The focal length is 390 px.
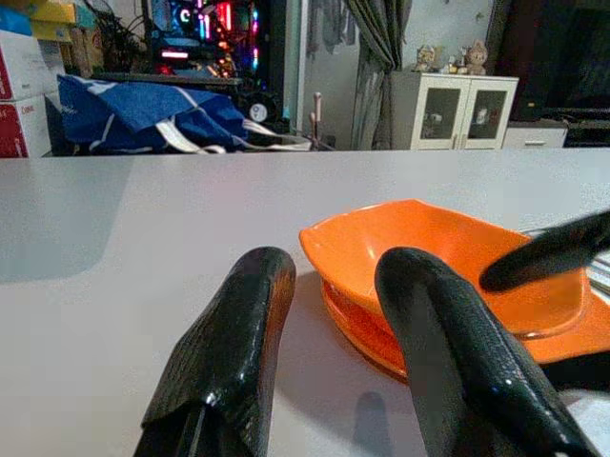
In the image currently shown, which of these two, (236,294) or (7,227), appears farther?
(7,227)

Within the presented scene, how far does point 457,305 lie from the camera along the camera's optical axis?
0.225ft

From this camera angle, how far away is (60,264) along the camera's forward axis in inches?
12.84

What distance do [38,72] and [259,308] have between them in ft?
2.685

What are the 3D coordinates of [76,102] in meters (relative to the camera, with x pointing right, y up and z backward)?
(-0.420, 0.228, -0.697)

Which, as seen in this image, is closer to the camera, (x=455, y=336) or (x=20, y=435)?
(x=455, y=336)

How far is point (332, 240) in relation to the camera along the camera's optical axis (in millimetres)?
280

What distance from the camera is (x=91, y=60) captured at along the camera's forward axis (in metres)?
0.930

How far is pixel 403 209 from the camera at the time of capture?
335mm

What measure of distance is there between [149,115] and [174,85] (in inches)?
9.24

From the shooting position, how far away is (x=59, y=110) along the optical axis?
75.8cm

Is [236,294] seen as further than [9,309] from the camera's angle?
No

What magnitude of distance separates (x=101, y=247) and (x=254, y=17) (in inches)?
36.20

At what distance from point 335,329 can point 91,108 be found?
2.187 feet

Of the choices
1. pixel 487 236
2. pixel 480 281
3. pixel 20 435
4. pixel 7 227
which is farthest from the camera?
pixel 7 227

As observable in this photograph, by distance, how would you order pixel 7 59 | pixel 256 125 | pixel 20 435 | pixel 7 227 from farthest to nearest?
pixel 256 125
pixel 7 59
pixel 7 227
pixel 20 435

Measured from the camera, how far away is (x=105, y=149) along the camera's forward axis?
0.730m

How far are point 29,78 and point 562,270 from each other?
786 millimetres

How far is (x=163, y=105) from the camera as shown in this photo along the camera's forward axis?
734mm

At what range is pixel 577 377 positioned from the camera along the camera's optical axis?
16.1cm

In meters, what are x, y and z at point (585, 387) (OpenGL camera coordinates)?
(0.114, -0.065, -0.158)

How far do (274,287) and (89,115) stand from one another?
774 millimetres

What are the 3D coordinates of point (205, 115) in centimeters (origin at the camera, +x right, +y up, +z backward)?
(-20.9, 22.8, -78.5)
